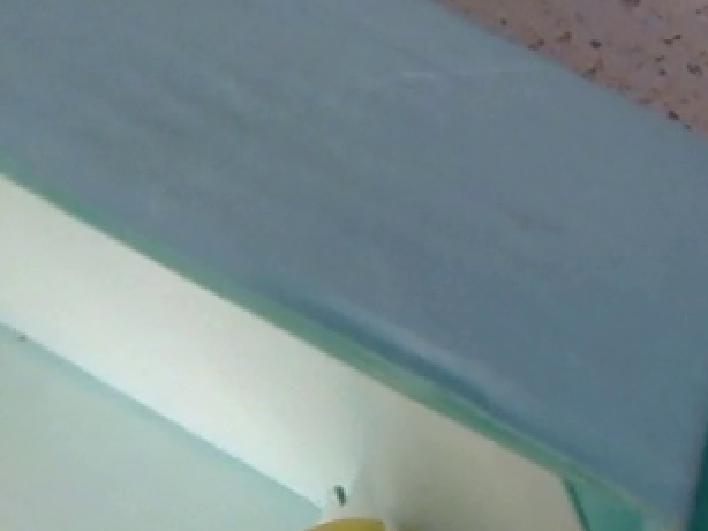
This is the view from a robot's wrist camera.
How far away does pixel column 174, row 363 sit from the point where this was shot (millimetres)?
Around 150 millimetres

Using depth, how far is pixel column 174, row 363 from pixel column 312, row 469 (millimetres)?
Around 28 millimetres

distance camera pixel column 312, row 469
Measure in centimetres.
Around 15.3 centimetres

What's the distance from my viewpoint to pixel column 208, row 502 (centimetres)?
Around 15.9 centimetres

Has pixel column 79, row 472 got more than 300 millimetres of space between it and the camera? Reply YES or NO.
NO

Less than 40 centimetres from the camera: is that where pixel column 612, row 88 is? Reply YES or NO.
YES

